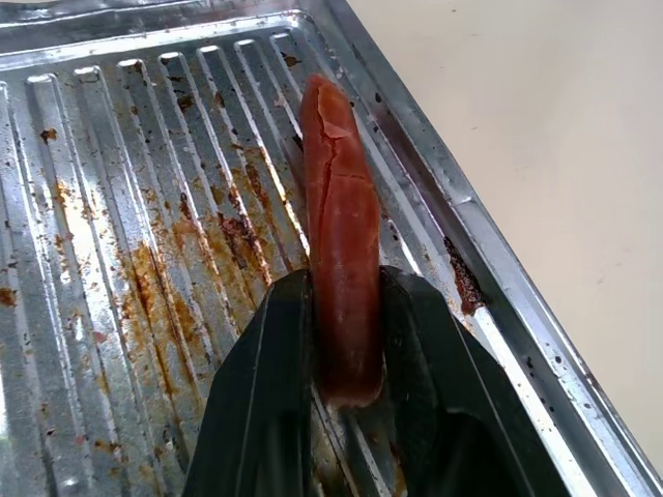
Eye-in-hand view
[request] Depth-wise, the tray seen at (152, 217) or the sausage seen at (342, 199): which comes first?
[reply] sausage
